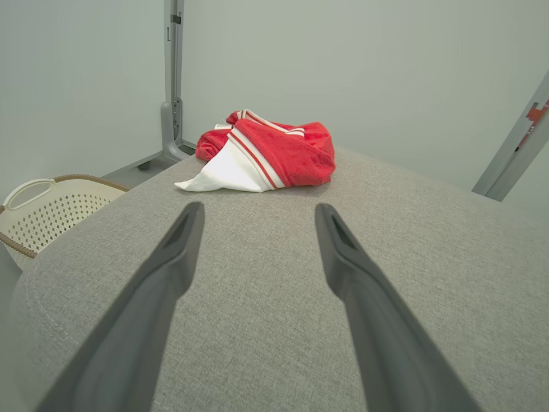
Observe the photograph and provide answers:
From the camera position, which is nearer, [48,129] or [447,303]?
[447,303]

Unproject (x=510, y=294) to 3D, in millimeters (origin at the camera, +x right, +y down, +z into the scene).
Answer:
(227, 85, 281)

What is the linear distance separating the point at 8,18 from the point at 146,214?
0.51 metres

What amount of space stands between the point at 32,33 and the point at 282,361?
70.7 cm

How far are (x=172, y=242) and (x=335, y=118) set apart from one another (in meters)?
0.80

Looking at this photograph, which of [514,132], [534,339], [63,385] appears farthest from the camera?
[514,132]

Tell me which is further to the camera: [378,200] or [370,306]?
[378,200]

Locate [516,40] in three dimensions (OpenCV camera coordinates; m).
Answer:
(0.514, -0.352, 0.593)

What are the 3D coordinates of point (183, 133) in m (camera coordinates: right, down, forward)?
(-0.358, -0.289, 1.058)

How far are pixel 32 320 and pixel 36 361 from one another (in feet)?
0.10

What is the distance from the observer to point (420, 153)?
0.77 m

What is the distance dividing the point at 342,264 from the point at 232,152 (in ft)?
0.93

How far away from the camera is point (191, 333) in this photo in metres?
0.20

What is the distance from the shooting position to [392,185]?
0.42 meters

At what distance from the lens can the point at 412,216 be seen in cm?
35.9

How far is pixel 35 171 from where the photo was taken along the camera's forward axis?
0.58 metres

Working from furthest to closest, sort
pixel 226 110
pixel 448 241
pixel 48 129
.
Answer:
1. pixel 226 110
2. pixel 48 129
3. pixel 448 241

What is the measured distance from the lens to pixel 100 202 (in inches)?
26.16

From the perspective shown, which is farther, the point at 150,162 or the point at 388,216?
the point at 150,162

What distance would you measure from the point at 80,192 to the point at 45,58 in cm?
30.5

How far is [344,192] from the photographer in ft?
1.24

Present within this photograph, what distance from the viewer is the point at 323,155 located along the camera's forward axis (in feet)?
1.11

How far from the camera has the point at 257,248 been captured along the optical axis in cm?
27.1
